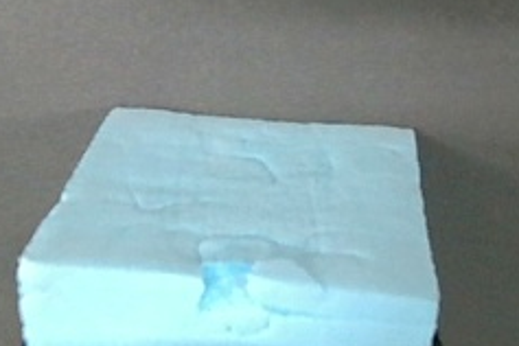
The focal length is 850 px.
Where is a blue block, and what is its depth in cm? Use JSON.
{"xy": [231, 283], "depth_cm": 11.9}
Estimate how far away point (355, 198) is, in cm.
14.0
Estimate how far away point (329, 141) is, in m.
0.159
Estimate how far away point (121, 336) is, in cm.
12.1
